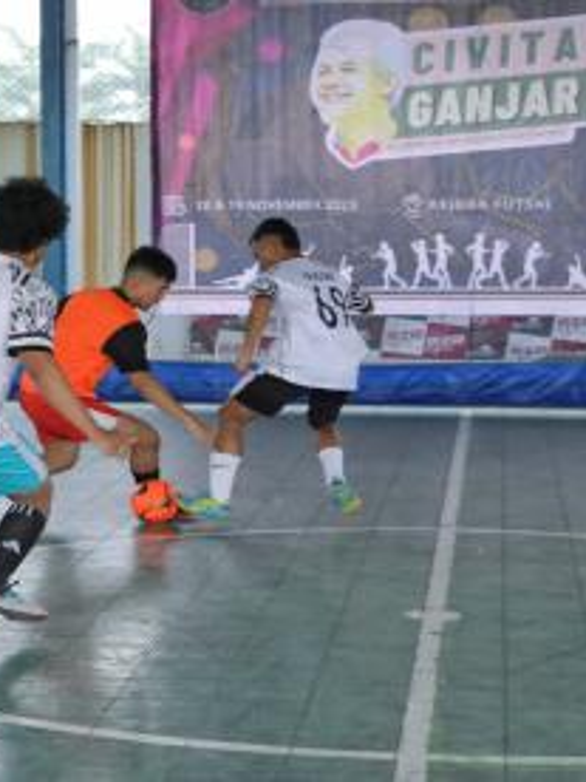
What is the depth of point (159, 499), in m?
10.266
